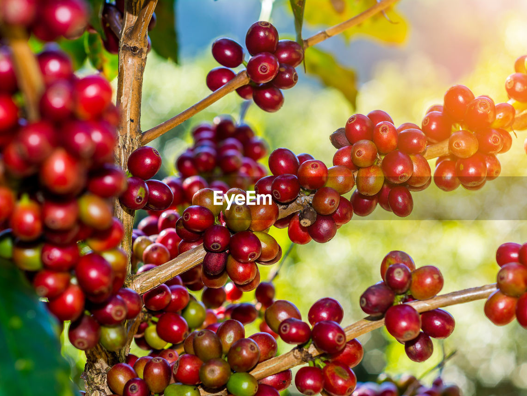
### Whats the length of the cluster of coffee cherries at column 404, row 313
Use cm. A rough figure will do. Tell me briefly.
Best guess, 4 centimetres.

